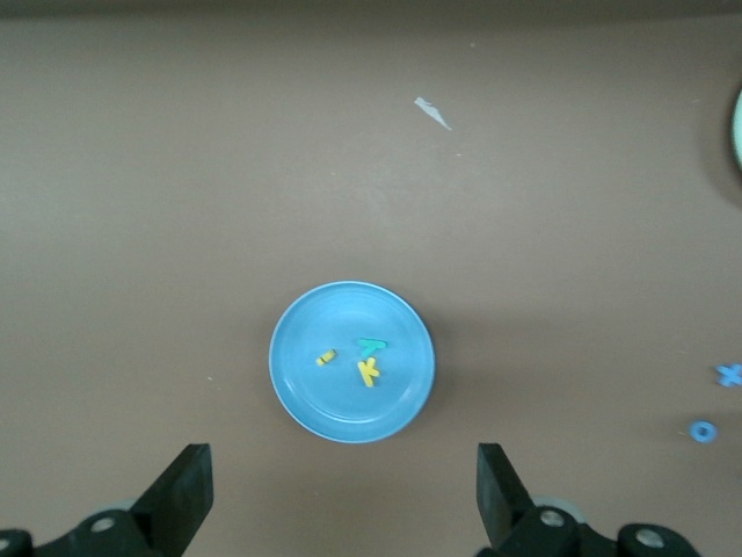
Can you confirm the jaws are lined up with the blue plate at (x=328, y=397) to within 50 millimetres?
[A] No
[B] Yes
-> [A] No
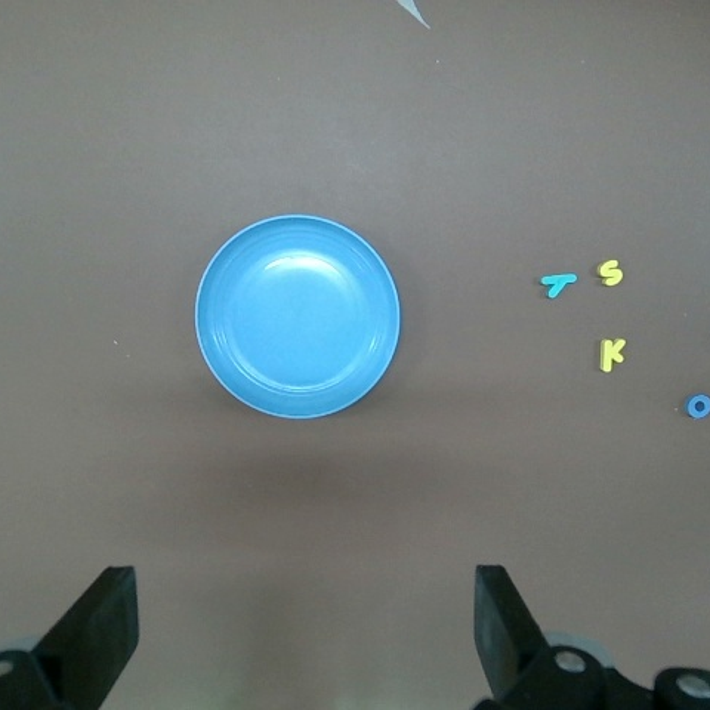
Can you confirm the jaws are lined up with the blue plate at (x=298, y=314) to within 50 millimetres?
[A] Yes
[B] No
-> [B] No
